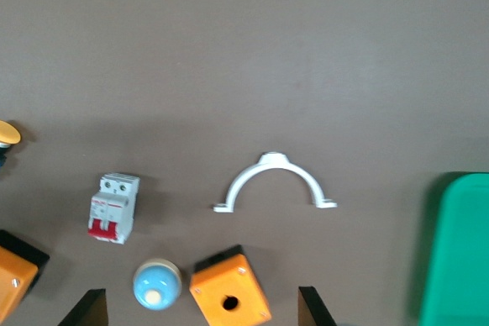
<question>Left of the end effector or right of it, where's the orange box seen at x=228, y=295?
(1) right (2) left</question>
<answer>1</answer>
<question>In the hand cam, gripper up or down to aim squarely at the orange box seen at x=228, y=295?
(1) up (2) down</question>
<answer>2</answer>
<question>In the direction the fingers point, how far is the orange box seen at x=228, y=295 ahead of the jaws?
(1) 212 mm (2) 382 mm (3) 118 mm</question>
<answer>1</answer>
